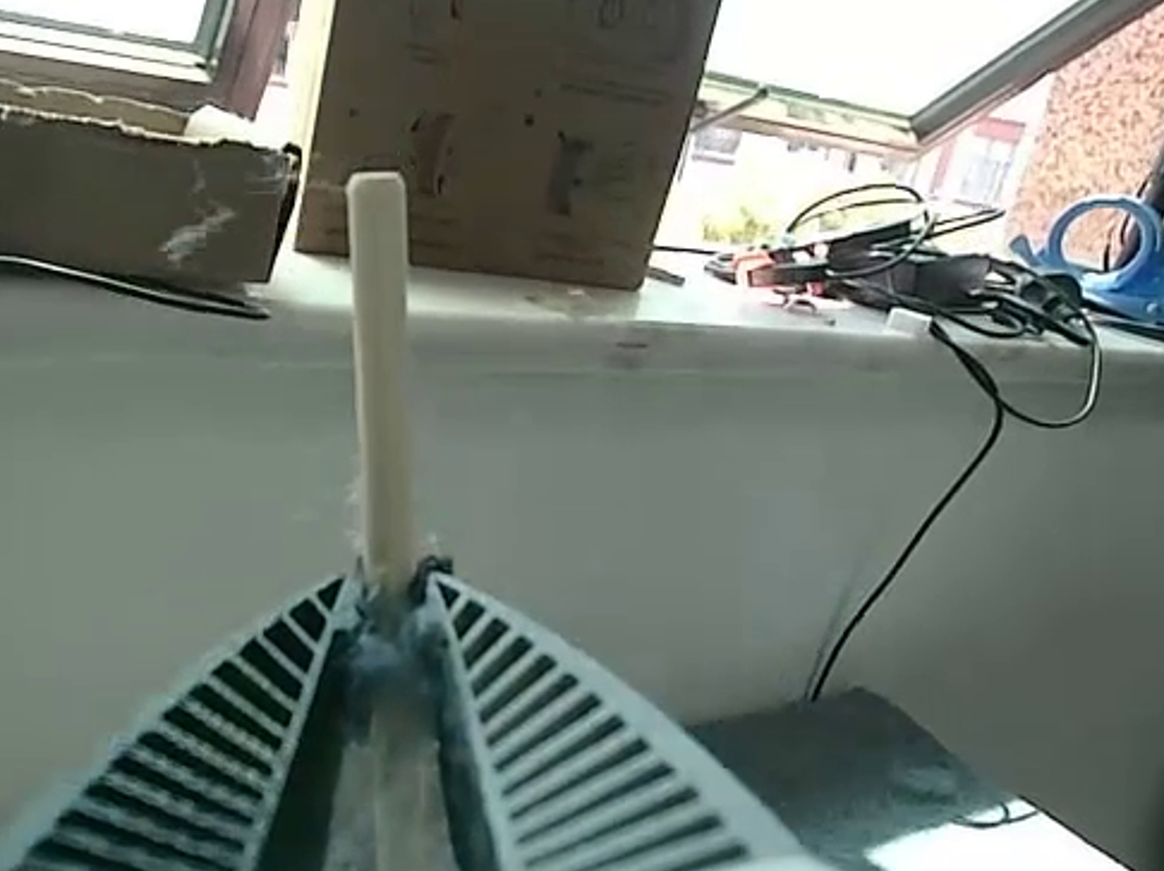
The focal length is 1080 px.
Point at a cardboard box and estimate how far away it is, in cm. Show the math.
Location: (501, 39)
Edges: (298, 33), (696, 94)
Size in the image = sqrt((696 - 298)^2 + (94 - 33)^2) = 403 px
Actual size: about 19.5 cm
Depth = focal length * actual size / size in the image = 1080 * 19.5 / 403 = 52.3 cm
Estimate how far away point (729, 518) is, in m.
0.617
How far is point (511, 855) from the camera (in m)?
0.087
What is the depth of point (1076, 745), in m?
0.927
